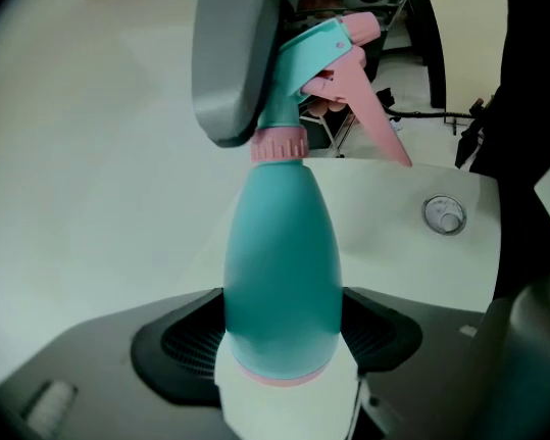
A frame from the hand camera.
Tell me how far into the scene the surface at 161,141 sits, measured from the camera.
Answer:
67.2 centimetres.
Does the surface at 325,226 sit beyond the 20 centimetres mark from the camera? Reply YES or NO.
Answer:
NO.
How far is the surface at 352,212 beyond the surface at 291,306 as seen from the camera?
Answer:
17.9 centimetres.
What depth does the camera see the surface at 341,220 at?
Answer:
24.6 centimetres.
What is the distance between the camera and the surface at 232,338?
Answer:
6.9 centimetres.
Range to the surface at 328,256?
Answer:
6.4 centimetres.
